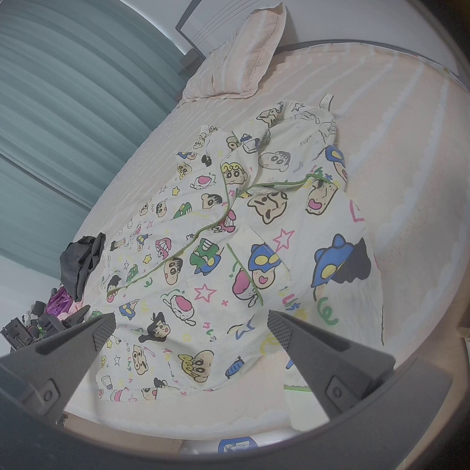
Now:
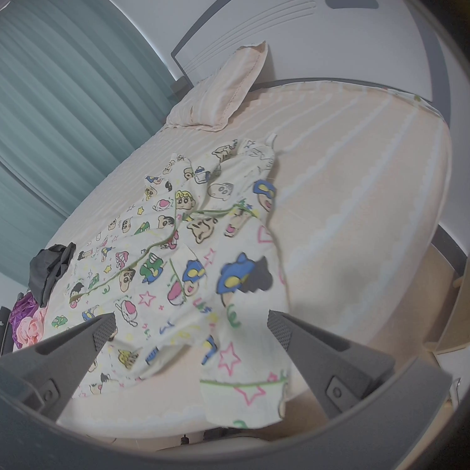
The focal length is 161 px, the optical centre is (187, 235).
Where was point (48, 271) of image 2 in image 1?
[80, 264]
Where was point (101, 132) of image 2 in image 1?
[114, 118]
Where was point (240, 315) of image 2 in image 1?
[337, 310]
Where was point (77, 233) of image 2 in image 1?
[105, 222]
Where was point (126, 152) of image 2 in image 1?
[143, 135]
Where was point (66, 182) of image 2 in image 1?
[85, 173]
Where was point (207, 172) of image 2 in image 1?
[256, 139]
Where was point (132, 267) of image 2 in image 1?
[179, 256]
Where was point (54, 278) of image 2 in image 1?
[87, 271]
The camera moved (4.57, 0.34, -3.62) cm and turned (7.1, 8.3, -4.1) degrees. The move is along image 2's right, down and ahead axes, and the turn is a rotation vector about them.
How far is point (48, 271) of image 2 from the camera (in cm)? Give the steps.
In image 1: (80, 264)
Lens distortion: too large to triangulate
Depth by eye ≈ 54.1 cm
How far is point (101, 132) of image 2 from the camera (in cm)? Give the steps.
In image 1: (114, 118)
Lens distortion: too large to triangulate
Depth by eye ≈ 121.1 cm
